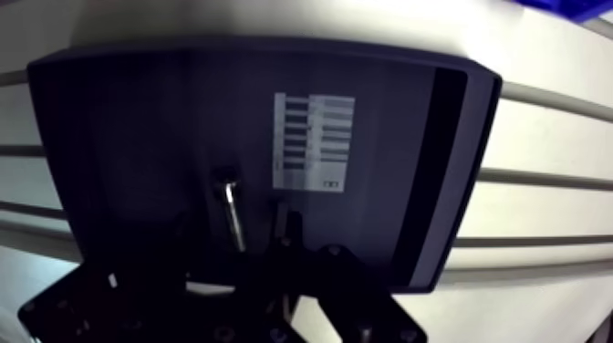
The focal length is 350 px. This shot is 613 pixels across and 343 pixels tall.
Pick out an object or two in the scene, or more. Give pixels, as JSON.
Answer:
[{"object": "blue bin", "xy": [566, 8]}]

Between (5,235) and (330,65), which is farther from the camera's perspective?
(5,235)

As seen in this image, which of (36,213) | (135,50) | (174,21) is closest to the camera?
(135,50)

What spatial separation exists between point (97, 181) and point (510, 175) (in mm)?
242

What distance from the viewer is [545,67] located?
143 mm

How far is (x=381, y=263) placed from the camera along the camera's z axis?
20.3 cm

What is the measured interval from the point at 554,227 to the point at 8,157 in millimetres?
385

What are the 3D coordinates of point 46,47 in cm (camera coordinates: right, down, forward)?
(-14.1, -7.3, 14.3)

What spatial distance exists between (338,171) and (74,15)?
0.160 metres

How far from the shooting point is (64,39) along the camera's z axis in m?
0.142

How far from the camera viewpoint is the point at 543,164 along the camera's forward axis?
0.172m

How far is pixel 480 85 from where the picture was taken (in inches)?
4.87

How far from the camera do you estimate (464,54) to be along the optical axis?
0.472 feet

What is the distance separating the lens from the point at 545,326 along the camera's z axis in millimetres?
239

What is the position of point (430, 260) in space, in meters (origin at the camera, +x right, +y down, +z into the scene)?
(0.067, 0.042, 0.173)

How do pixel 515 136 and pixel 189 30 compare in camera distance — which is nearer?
pixel 189 30

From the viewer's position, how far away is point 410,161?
0.167 metres

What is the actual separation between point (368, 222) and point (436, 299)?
85 millimetres
